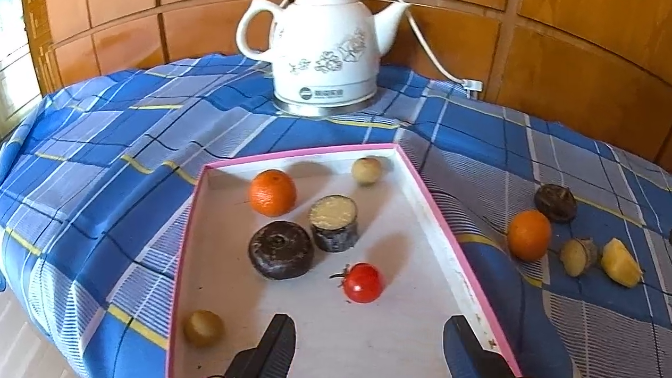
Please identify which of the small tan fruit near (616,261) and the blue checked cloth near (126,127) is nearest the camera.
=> The small tan fruit.
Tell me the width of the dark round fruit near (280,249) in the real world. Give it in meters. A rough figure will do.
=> ~0.04 meters.
